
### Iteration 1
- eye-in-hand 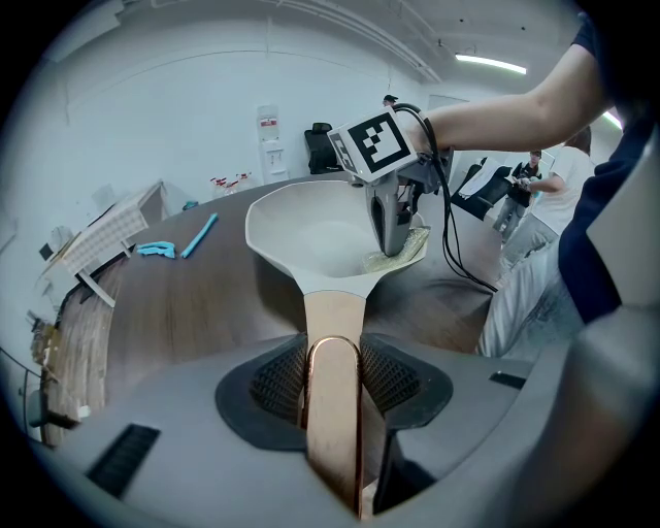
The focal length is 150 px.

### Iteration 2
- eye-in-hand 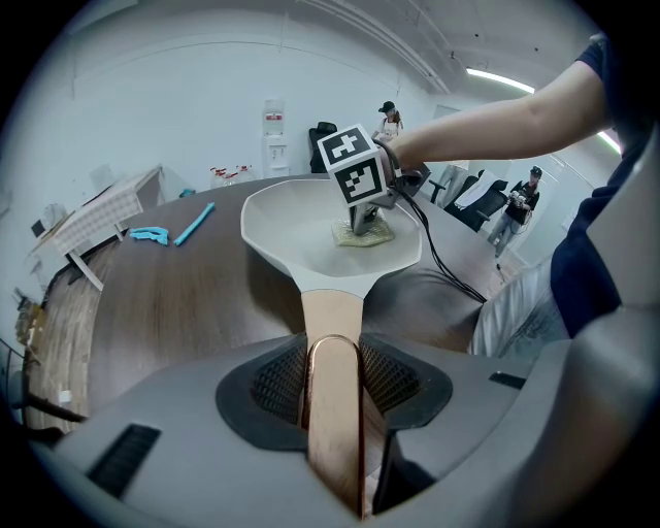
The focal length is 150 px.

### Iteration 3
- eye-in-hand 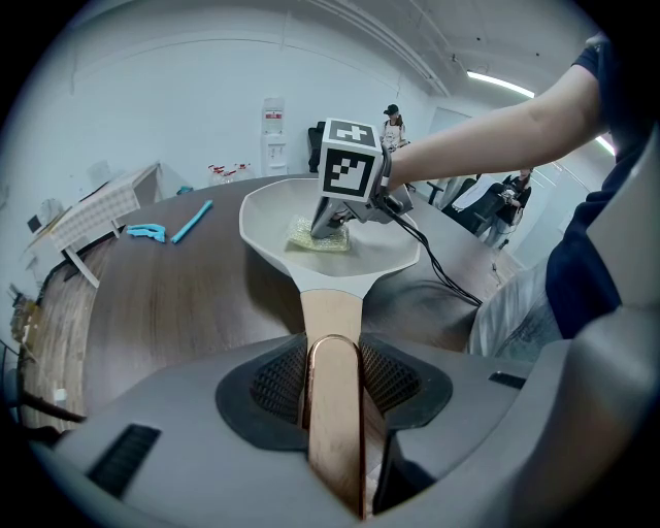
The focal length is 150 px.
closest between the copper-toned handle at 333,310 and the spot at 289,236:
the copper-toned handle at 333,310
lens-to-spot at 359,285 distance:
12.9 centimeters
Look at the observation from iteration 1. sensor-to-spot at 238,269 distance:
26.8 centimeters
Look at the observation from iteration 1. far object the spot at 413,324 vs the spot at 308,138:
the spot at 308,138
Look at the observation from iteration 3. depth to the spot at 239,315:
19.3 centimeters
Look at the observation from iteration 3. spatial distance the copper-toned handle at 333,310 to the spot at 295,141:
275.2 centimeters
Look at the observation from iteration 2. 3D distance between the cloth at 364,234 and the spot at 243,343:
28.1 centimeters
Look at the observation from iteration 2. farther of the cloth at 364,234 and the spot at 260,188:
the spot at 260,188
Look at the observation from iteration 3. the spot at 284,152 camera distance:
191.8 centimeters
